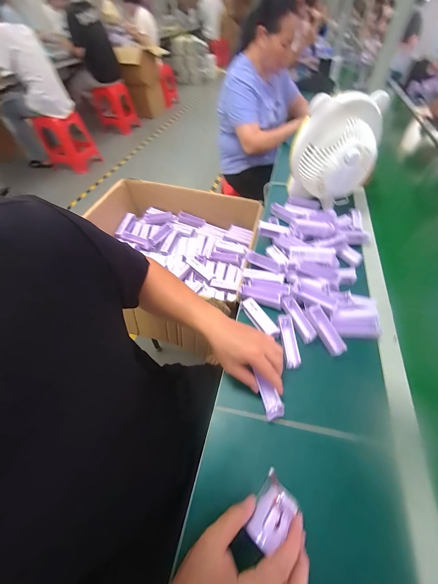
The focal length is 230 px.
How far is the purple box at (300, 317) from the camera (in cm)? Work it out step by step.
Edge pixels: (284, 296), (312, 341)
Actual span ≈ 11.2 cm
Apparent span = √((312 - 284)² + (341 - 296)²) = 53 px
Depth = focal length × actual span / apparent span = 230 × 11.2 / 53 = 48.6 cm
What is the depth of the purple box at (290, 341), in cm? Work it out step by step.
Edge pixels: (284, 314), (294, 369)
Actual span ≈ 11.2 cm
Apparent span = √((294 - 284)² + (369 - 314)²) = 56 px
Depth = focal length × actual span / apparent span = 230 × 11.2 / 56 = 46.0 cm
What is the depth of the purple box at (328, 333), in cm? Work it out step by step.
Edge pixels: (309, 306), (341, 354)
Actual span ≈ 11.6 cm
Apparent span = √((341 - 309)² + (354 - 306)²) = 58 px
Depth = focal length × actual span / apparent span = 230 × 11.6 / 58 = 46.0 cm
